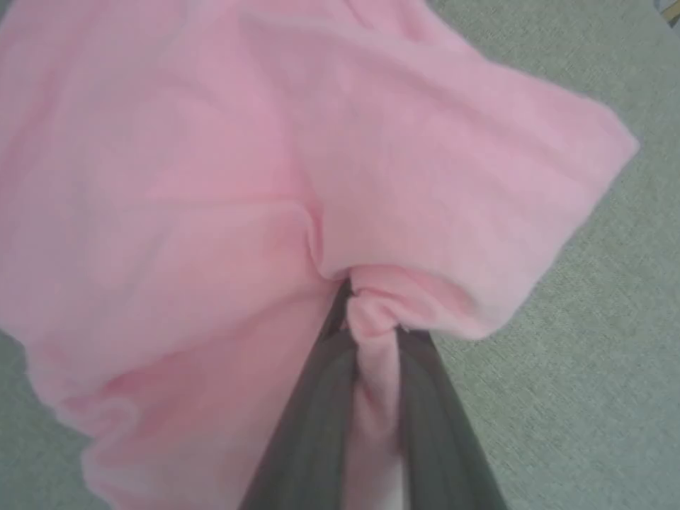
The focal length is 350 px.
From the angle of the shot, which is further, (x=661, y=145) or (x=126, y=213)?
(x=661, y=145)

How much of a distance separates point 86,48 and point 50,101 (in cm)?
2.1

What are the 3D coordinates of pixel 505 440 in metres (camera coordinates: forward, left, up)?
(0.156, -0.077, -0.086)

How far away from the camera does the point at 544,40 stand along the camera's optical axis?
176 millimetres

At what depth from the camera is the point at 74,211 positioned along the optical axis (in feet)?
0.37

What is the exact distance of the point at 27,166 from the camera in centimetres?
11.5

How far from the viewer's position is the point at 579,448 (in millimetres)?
163

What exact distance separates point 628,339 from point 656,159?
105mm

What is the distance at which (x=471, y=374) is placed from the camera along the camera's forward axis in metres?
0.15

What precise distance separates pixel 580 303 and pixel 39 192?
0.23 meters

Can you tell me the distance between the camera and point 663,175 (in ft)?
0.60

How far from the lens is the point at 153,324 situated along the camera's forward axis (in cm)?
10.8

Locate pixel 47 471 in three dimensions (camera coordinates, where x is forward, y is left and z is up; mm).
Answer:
(139, 115, -85)

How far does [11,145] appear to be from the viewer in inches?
4.62

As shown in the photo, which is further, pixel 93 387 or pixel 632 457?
pixel 632 457

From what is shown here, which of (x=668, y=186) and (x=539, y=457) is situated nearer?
(x=539, y=457)

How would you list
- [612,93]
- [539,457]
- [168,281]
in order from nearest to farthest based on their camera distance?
[168,281]
[539,457]
[612,93]

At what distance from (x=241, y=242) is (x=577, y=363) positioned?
0.17 metres

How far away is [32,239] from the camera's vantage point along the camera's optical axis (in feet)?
0.37

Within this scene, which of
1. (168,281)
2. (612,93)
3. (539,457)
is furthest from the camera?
(612,93)

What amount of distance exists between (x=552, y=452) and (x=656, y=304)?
0.10m

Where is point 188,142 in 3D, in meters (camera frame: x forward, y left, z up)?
(0.113, 0.048, 0.036)

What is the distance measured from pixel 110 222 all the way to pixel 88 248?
0.035ft
